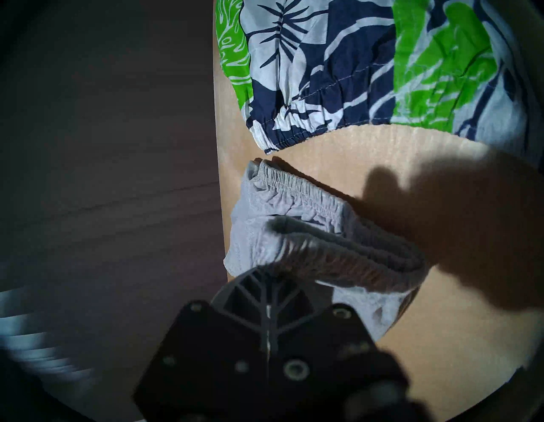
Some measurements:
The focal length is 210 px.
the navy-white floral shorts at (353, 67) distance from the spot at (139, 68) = 834 mm.
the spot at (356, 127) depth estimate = 126 mm.
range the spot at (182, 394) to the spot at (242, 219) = 303 mm.
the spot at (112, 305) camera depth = 1080 mm.
